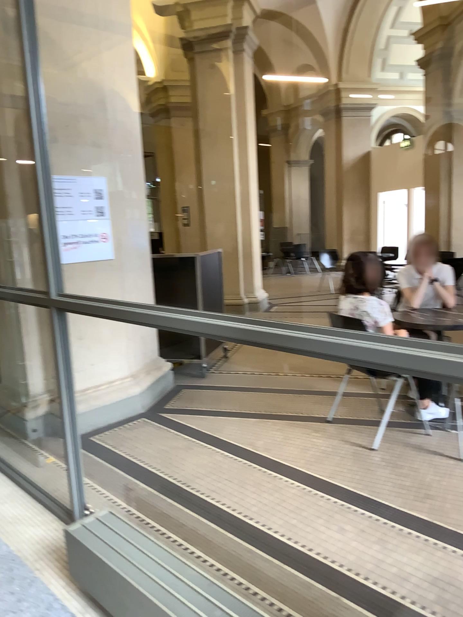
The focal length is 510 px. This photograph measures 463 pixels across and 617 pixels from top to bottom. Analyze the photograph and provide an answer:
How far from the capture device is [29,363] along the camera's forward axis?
371 centimetres

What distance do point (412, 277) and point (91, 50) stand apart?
2.94 metres

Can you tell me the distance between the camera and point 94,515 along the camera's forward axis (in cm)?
210

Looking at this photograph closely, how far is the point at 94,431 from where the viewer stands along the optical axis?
3.74 meters

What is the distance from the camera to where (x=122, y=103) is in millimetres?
4055

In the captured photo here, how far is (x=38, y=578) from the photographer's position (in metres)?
2.15

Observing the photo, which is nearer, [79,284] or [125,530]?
[125,530]

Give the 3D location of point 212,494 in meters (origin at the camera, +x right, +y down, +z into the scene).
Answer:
(-0.11, 1.02, 2.79)

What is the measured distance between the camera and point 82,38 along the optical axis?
11.8 ft

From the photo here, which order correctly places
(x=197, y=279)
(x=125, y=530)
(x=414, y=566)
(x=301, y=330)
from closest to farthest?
(x=301, y=330) → (x=125, y=530) → (x=414, y=566) → (x=197, y=279)

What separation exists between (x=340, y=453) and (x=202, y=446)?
891 mm

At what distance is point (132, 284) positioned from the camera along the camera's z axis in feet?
13.7

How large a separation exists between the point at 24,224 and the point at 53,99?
2.83 feet

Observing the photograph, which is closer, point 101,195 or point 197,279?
point 101,195

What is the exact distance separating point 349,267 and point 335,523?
1519 millimetres

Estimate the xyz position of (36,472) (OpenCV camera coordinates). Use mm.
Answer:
(-1180, 996, 3078)

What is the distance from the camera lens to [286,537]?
7.80ft

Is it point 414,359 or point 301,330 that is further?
point 301,330

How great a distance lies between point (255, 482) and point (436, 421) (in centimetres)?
139

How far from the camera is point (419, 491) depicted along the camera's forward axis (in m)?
2.69

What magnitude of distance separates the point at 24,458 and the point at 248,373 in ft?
7.16

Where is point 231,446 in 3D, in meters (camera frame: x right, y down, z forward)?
(-0.01, 0.91, 3.36)

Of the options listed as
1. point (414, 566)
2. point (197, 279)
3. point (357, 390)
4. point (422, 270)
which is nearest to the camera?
point (414, 566)
